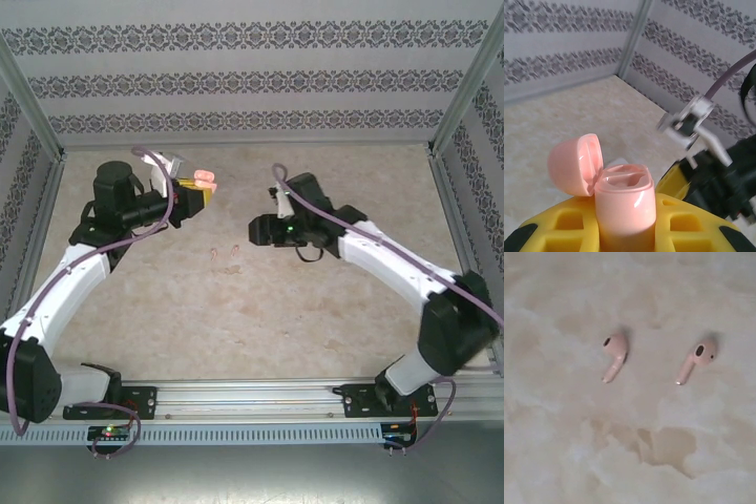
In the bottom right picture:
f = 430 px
Comparing the spot at 569,278 with the spot at 635,446, the nearer to the camera is the spot at 635,446.
From the camera, the spot at 513,351 is more distant than the spot at 723,323 by 0.078 metres.
The range from the camera to the spot at 649,298 is 0.284 metres.
